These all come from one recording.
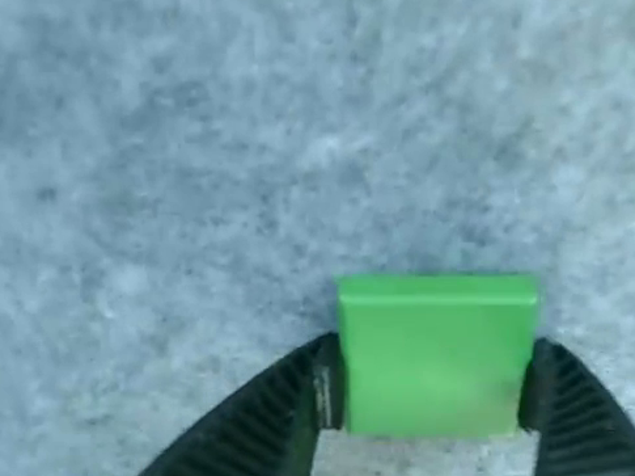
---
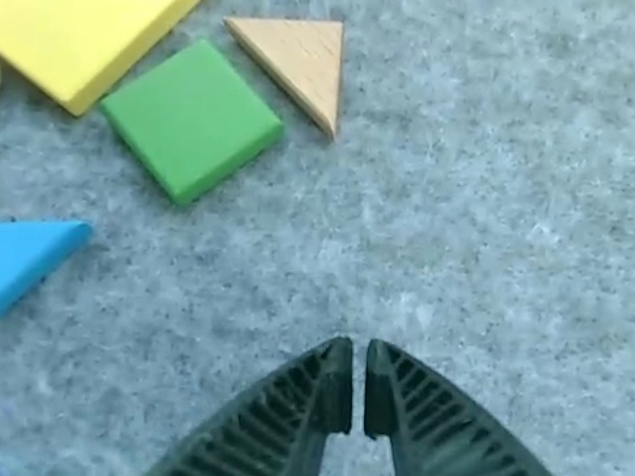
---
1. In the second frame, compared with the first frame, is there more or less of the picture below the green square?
more
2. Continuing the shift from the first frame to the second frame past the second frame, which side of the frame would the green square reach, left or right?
left
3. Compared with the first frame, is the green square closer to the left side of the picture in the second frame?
yes
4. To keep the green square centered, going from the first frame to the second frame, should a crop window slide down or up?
up
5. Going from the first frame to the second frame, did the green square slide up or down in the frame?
up
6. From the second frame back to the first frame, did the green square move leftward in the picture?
no
